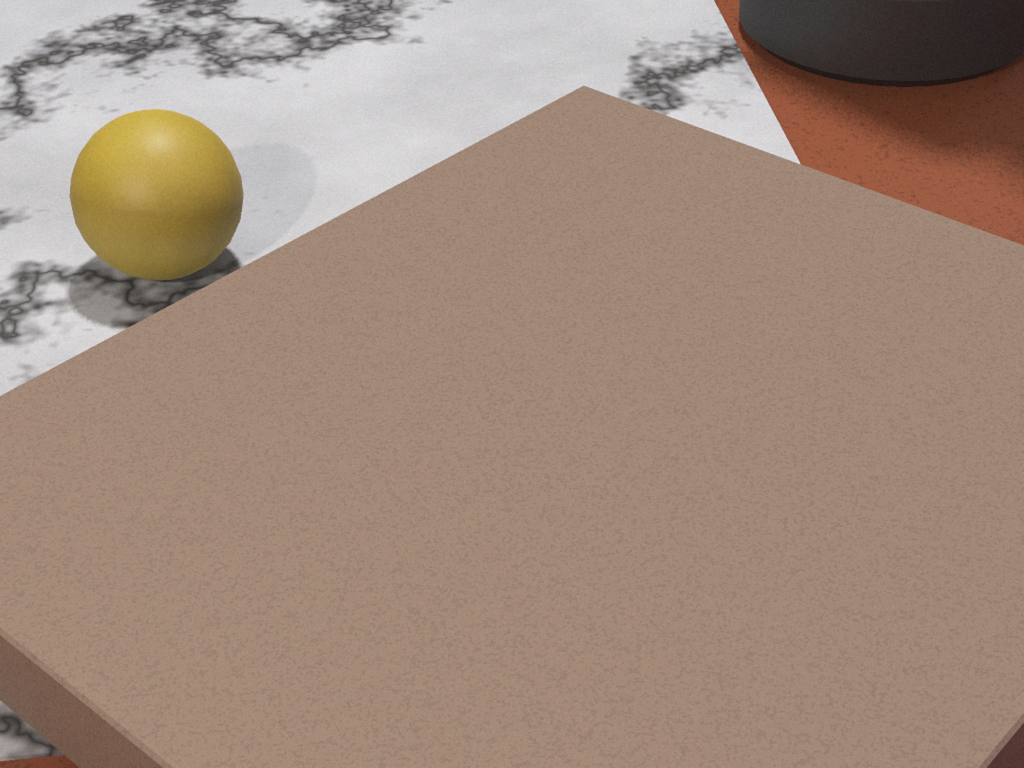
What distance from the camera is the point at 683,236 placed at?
1.314 ft

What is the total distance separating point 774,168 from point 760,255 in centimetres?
4.5

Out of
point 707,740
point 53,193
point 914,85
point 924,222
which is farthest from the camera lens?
point 914,85

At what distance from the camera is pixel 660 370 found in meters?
0.35

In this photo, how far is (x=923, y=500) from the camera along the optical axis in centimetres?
31.8

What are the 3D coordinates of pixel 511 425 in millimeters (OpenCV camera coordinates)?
(0, 9, 340)

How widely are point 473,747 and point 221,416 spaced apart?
0.11 meters

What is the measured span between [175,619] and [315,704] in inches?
1.37

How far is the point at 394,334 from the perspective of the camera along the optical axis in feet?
1.21

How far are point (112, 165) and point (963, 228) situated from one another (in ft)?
0.70

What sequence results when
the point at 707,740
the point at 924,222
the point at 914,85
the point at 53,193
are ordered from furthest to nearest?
1. the point at 914,85
2. the point at 53,193
3. the point at 924,222
4. the point at 707,740

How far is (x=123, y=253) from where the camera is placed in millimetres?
412

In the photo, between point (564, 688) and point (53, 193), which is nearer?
point (564, 688)

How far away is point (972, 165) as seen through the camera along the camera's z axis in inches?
18.89

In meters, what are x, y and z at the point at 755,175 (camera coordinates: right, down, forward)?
(0.064, -0.055, 0.425)

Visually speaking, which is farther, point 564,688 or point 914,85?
point 914,85

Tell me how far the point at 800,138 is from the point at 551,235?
0.421 feet

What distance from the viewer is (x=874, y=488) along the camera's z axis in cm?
32.1

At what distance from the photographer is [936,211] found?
0.46m

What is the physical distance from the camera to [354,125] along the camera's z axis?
1.659 ft

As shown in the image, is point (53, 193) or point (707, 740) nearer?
point (707, 740)

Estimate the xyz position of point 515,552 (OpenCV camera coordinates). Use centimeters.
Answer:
(0.1, 3.2, 30.7)
